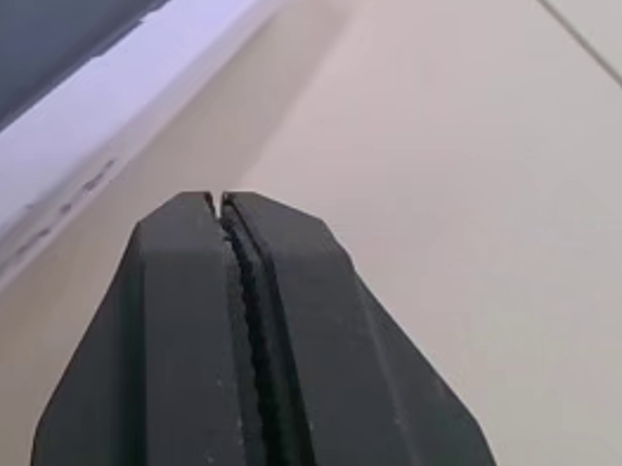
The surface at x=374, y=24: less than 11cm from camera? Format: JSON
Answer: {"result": false}
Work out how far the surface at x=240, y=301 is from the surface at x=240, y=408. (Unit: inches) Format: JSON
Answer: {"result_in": 0.5}
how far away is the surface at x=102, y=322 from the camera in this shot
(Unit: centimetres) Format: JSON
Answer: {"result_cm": 7.2}
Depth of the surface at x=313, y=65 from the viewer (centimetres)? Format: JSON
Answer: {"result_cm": 19.0}
